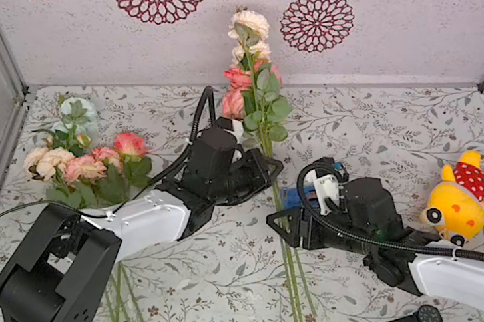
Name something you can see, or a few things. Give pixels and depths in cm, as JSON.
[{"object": "yellow plush toy", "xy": [458, 207], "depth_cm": 93.3}, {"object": "black wristwatch", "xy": [429, 316], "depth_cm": 87.3}]
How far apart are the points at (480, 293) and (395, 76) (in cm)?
80.9
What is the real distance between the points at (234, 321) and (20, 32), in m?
0.802
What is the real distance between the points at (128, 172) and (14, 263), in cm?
54.4
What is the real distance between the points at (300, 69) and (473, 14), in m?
0.411
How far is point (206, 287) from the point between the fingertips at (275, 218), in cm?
18.9
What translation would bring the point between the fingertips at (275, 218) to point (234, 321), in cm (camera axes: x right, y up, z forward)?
-7.2, -18.2, 0.4
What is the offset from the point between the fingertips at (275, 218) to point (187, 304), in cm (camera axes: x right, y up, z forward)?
-15.6, -15.9, 2.4
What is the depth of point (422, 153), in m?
1.109
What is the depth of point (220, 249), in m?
0.964
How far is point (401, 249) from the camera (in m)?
0.671
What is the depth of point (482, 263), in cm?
56.6
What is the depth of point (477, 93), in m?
1.236
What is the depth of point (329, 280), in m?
0.921
